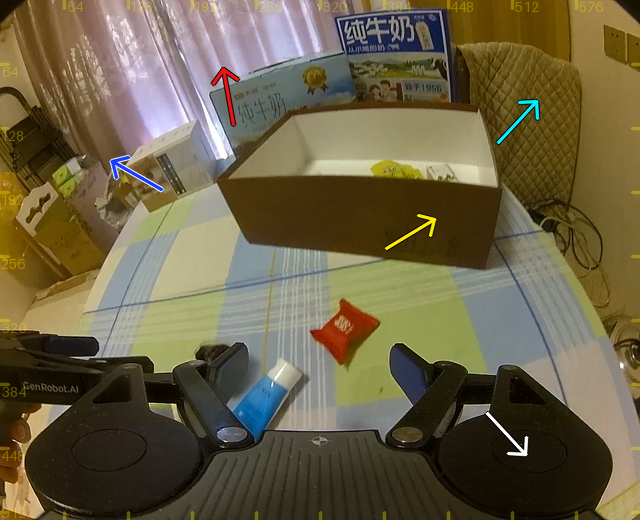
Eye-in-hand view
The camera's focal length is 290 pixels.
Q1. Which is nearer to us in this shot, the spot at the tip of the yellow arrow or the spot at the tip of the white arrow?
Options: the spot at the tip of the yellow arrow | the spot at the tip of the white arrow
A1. the spot at the tip of the white arrow

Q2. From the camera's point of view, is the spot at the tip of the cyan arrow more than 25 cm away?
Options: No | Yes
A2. Yes

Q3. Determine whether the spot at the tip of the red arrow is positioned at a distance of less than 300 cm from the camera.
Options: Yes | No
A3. Yes

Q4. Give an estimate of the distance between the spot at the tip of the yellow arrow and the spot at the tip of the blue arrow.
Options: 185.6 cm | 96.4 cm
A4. 185.6 cm

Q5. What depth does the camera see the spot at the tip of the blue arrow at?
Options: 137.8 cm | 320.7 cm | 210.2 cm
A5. 137.8 cm

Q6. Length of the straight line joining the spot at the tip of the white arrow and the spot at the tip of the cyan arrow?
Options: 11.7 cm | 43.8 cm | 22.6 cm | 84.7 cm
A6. 84.7 cm

